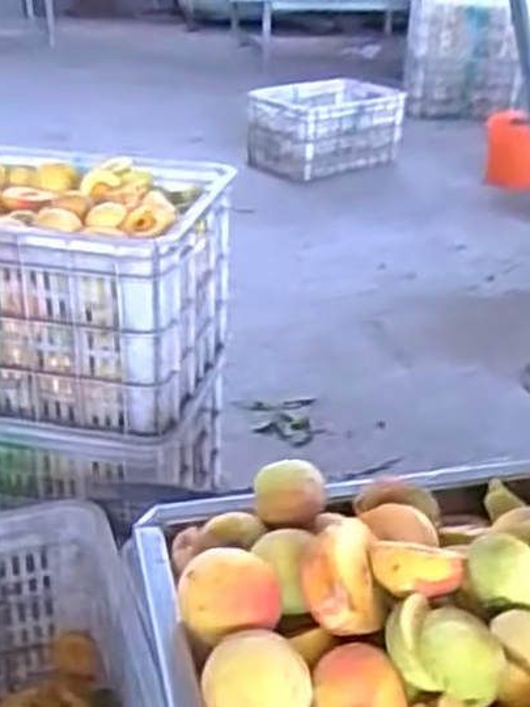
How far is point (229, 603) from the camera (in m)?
0.591
